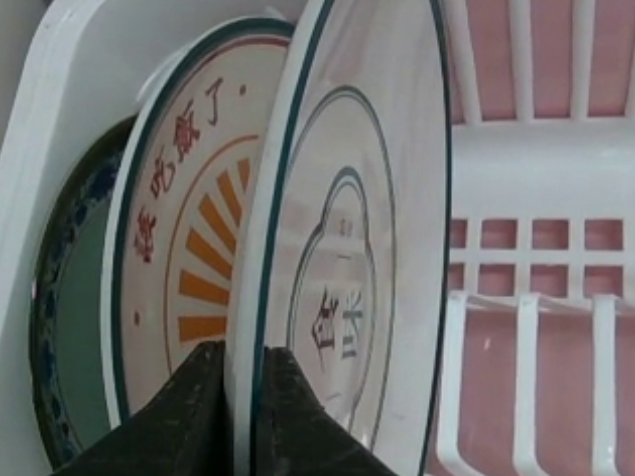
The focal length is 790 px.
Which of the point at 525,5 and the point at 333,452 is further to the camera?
the point at 525,5

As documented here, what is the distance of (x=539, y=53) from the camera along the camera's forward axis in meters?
0.282

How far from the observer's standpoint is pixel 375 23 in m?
0.198

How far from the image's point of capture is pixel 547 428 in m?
0.264

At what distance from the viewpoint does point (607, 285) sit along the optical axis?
12.14 inches

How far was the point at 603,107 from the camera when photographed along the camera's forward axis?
306 millimetres

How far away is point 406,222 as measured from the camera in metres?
0.233

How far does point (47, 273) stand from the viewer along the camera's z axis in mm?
206

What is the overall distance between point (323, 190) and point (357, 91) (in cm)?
2.7

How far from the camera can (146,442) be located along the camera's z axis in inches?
3.66

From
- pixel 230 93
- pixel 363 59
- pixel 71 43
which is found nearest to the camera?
pixel 363 59

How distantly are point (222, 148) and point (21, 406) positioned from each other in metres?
0.092

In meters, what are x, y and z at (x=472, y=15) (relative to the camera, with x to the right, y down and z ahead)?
(0.051, -0.073, 0.267)

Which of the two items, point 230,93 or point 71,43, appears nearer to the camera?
point 230,93

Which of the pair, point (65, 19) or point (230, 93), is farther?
point (65, 19)

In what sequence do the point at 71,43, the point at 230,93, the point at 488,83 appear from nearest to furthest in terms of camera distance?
the point at 230,93
the point at 71,43
the point at 488,83

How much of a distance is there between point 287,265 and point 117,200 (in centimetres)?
4.0

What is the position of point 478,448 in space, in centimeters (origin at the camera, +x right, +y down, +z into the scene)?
(5.5, 7.2, 27.0)

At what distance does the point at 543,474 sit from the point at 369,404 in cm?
7.7

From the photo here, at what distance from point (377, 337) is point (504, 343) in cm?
8.1

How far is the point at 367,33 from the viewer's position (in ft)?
0.639

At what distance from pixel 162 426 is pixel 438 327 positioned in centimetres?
17.0

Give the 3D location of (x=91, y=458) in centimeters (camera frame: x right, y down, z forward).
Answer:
(-2.6, 2.5, 8.8)
